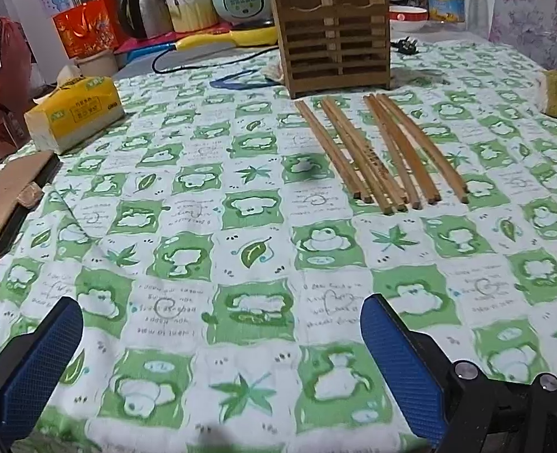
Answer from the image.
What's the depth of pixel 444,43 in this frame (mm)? 589
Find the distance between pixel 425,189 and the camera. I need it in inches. 9.9
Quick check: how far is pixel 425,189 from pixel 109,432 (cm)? 26.2
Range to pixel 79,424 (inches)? 5.1
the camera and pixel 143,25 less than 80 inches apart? Yes.
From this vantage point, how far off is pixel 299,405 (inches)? 5.5
